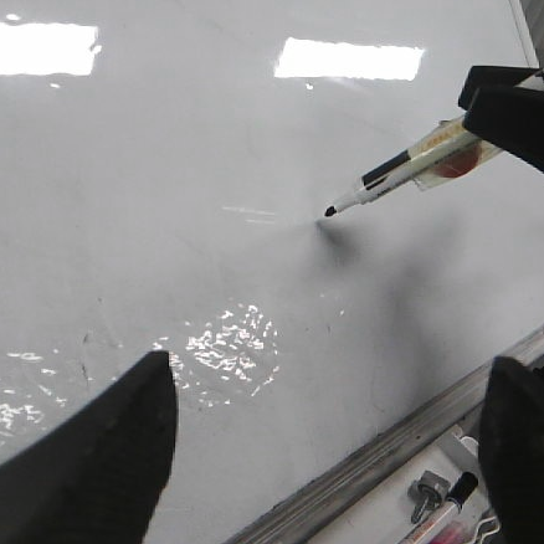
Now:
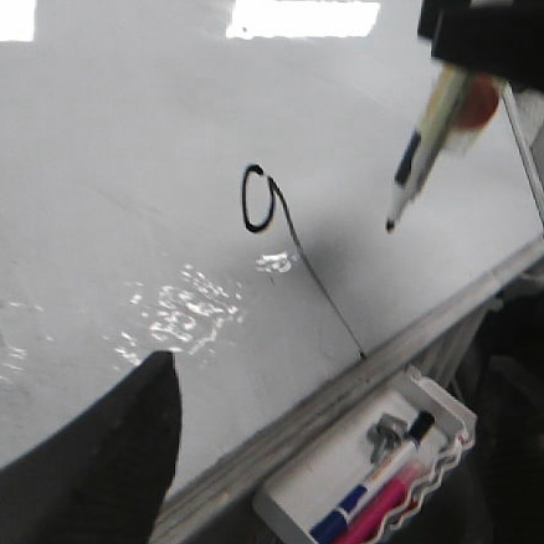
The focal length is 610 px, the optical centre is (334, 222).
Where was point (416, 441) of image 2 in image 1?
[458, 503]
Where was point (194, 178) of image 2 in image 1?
[261, 226]
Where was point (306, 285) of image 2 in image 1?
[360, 334]
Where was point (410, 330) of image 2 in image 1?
[460, 386]
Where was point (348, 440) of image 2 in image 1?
[390, 497]
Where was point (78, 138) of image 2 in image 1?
[161, 186]
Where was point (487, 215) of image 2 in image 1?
[537, 272]
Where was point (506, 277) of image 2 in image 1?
out of view
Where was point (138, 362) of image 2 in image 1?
[203, 402]
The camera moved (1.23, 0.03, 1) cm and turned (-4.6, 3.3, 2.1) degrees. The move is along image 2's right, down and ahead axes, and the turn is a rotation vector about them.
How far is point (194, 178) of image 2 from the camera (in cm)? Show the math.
Match in image 1: (261, 226)
Lens distortion: small
With the camera's turn undone = (261, 226) rotated by (4.6, -3.3, -2.1) degrees = (224, 180)
Shift in x = 224 − 194 = 30 px
Pixels from centre = 224 − 334 = -110 px
Depth = (focal length × move right − pixels from centre × move ahead) ÷ shift = (610 × 1.23 − (-110) × 1) ÷ 30 = (750.3 − (-110)) ÷ 30 = 860.3 ÷ 30 = 28.7 cm
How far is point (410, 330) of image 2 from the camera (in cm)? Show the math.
Match in image 1: (460, 386)
Lens distortion: small
With the camera's turn undone = (460, 386) rotated by (4.6, -3.3, -2.1) degrees = (427, 329)
Shift in x = 427 − 410 = 17 px
Pixels from centre = 427 − 334 = 93 px
Depth = (focal length × move right − pixels from centre × move ahead) ÷ shift = (610 × 1.23 − 93 × 1) ÷ 17 = (750.3 − 93) ÷ 17 = 657.3 ÷ 17 = 38.7 cm
